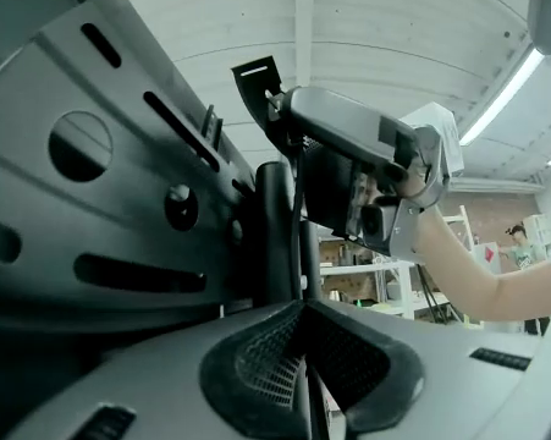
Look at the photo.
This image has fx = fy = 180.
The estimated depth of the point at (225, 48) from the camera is 1063 mm.
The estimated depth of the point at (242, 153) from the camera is 2280 mm.
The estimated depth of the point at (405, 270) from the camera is 1443 mm.
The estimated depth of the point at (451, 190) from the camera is 2271 mm.
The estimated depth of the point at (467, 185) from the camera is 2071 mm.
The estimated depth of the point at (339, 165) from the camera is 156 mm.
